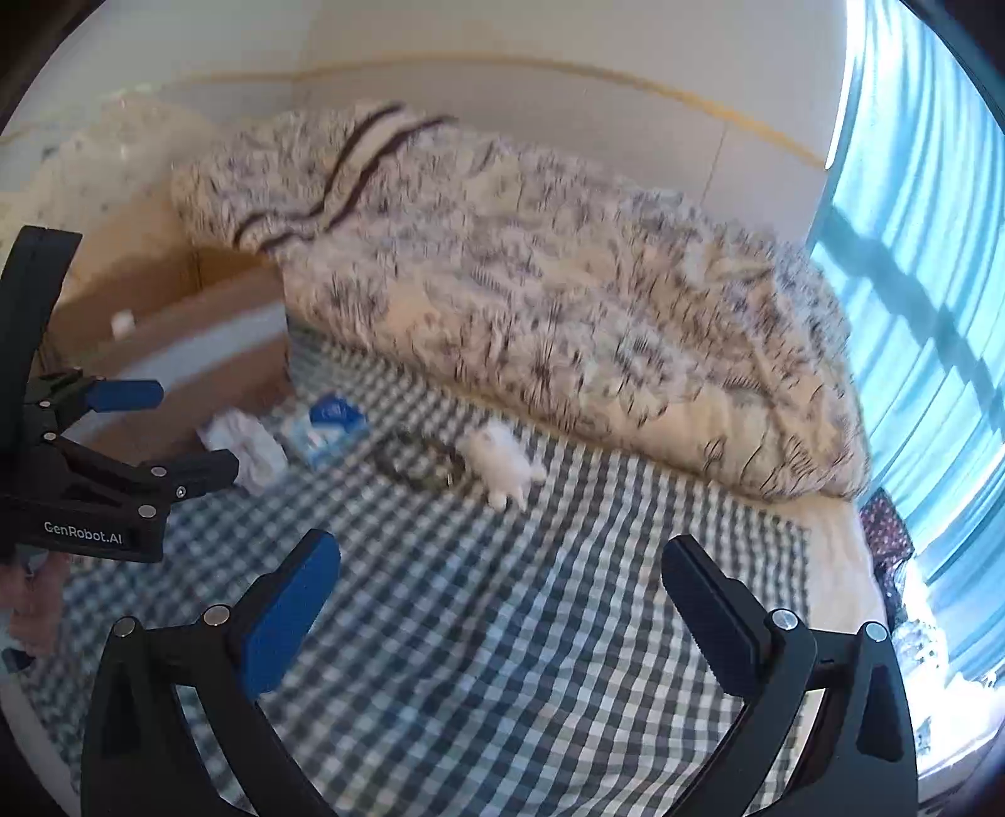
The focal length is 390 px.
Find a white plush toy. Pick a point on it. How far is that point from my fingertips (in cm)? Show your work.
Where the fingertips would meet: pixel (504, 529), depth ≈ 12.9 cm
White plush toy: pixel (490, 449), depth ≈ 32.4 cm
Forward = object depth - fingertip depth = 32.4 - 12.9 = 19.5 cm
Right of the fingertips ≈ -1.1 cm
Down from the fingertips ≈ -1.4 cm
Straight-line distance = √(forward² + right² + down²) = √(19.5² + (-1.1)² + (-1.4)²) = 19.6 cm
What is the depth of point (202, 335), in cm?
24.1
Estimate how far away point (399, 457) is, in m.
0.349
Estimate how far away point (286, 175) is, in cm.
67.0
